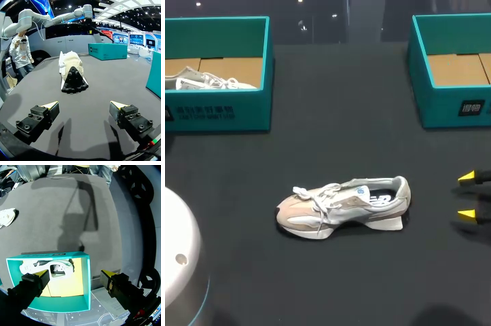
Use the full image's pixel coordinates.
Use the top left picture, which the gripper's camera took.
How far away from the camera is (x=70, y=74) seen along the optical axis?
18.9 centimetres

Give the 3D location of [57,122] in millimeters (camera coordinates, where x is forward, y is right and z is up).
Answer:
(134, -52, -94)

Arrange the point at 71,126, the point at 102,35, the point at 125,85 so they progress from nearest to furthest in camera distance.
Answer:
the point at 71,126, the point at 125,85, the point at 102,35

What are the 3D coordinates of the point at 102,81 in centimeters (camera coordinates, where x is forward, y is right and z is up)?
(27.2, 8.5, -0.2)

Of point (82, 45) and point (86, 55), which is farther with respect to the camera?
point (82, 45)

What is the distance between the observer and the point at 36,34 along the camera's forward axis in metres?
1.908

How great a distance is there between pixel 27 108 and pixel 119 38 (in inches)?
287.39

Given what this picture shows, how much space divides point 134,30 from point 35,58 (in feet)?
26.571

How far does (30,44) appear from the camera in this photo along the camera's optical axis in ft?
6.558

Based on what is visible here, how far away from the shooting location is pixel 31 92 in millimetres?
239

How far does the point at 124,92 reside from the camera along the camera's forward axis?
7.50 inches

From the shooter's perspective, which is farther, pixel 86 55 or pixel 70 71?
pixel 86 55

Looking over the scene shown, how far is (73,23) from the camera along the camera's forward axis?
2.106m

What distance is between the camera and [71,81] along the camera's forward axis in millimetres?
203

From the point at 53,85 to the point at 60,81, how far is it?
0.036 meters

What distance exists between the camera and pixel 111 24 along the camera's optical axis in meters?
4.409

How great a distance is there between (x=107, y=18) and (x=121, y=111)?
23.445ft

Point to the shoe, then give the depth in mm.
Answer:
(72, 71), 189 mm
